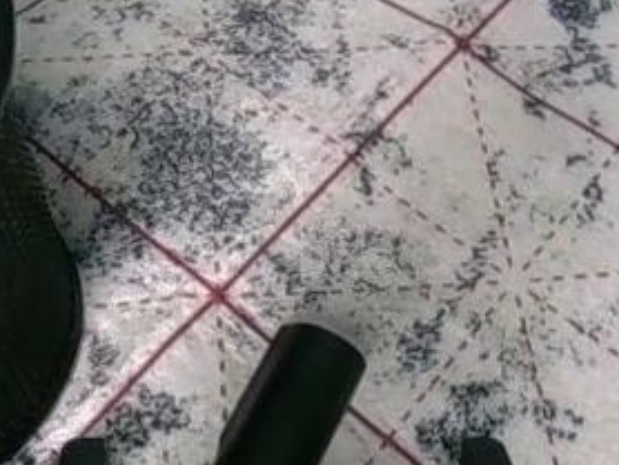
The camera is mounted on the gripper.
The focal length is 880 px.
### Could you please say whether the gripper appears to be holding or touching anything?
The two dark tips at the bottom edge, likely the gripper's, don't visibly touch anything, though a black cylindrical object is between them in the view.

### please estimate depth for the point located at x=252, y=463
~17.1 cm.

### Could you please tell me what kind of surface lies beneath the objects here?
The objects are over a pale surface with dark speckles and a pattern of solid and dashed reddish lines.

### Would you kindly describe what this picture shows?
The picture shows a pale, dark-speckled surface crossed by solid and dashed reddish lines, with a black cylindrical object near the bottom, a large dark curved shape at the left edge, and two dark tips at the bottom edge.

